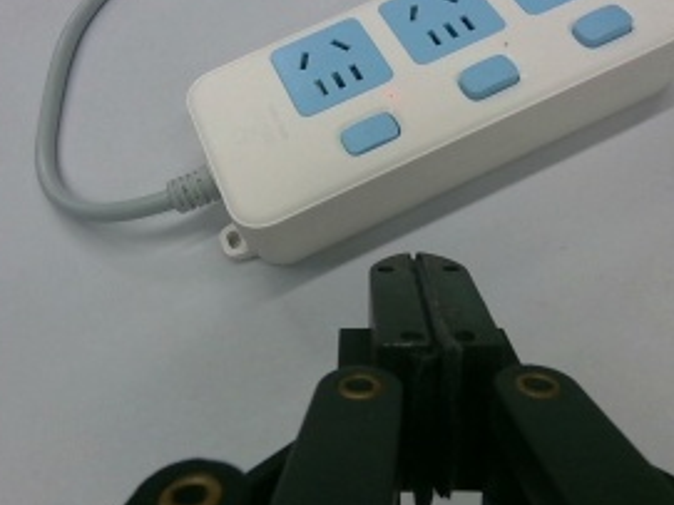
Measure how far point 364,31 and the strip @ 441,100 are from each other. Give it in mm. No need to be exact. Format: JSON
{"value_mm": 42}
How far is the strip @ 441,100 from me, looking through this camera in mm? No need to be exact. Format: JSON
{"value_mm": 172}
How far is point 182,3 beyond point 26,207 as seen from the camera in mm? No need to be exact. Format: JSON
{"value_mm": 41}
